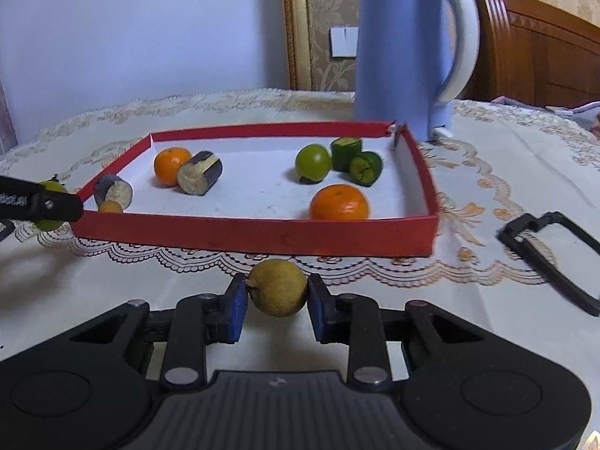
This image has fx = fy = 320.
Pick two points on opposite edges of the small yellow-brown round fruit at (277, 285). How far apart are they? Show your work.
Actual size ≈ 2.6 cm
Endpoints: (277, 259), (277, 317)
Size in pixels = 317 - 259 = 58 px
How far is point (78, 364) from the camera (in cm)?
5.3
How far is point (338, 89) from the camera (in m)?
0.919
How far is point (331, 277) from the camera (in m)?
0.206
